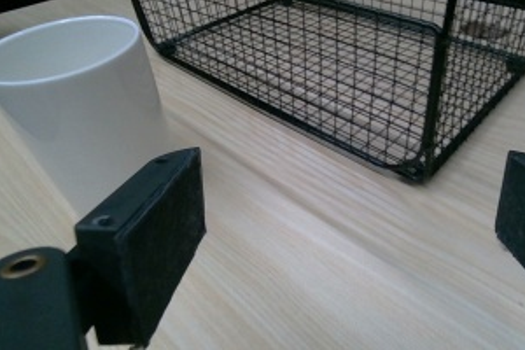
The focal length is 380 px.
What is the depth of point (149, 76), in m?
0.20
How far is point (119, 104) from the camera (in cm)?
17.6
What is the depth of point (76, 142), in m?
0.17
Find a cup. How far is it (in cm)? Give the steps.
Position in the image: (107, 111)
Endpoints: (24, 139), (145, 48)
Size in pixels = √((145 - 24)² + (139 - 48)²) = 151 px
Actual size ≈ 6.7 cm
Distance from the camera = focal length × actual size / size in pixels = 380 × 6.7 / 151 = 16.9 cm
